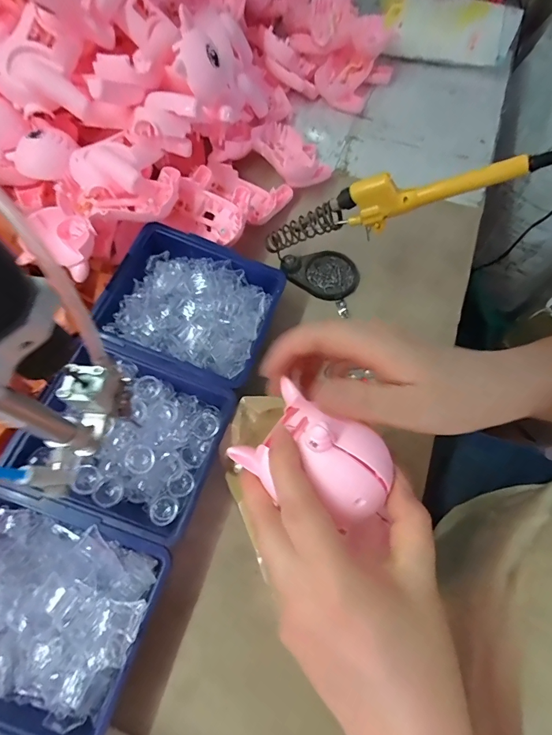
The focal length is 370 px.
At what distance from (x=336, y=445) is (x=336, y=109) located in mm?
585

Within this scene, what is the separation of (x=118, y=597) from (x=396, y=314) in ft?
1.33

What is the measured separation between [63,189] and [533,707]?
567 millimetres

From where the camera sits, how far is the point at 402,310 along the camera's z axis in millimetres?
456

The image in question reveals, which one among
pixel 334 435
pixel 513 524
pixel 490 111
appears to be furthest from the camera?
pixel 490 111

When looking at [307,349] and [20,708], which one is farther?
[20,708]

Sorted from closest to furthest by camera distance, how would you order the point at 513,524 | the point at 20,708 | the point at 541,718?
the point at 541,718, the point at 20,708, the point at 513,524

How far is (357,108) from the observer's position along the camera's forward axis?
0.56 metres

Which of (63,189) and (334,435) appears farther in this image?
(63,189)

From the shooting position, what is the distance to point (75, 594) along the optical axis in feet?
0.96

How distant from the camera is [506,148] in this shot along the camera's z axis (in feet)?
2.40

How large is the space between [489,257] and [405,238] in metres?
0.45

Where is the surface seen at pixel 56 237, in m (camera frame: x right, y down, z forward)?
(-0.224, -0.133, 0.375)

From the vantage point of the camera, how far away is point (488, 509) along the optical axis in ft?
1.27

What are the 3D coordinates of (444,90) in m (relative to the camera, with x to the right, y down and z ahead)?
(0.261, -0.430, 0.572)

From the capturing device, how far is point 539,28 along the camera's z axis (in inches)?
30.84

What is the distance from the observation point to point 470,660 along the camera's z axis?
29.2cm

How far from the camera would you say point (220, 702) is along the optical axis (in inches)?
12.23

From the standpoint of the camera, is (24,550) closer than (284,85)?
Yes

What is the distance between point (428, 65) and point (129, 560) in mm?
784

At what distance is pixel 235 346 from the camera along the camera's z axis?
386mm

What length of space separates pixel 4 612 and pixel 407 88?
816 millimetres

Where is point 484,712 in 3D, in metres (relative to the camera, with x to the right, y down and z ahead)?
(0.159, 0.263, 0.280)
